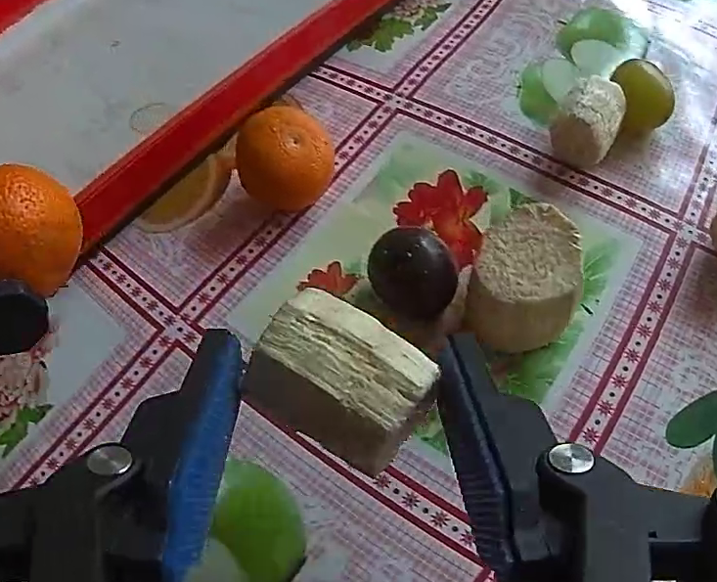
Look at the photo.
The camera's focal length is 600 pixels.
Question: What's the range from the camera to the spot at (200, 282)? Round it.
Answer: 20 centimetres.

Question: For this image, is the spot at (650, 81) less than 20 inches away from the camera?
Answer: yes

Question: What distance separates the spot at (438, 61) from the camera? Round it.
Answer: Close to 24 centimetres.

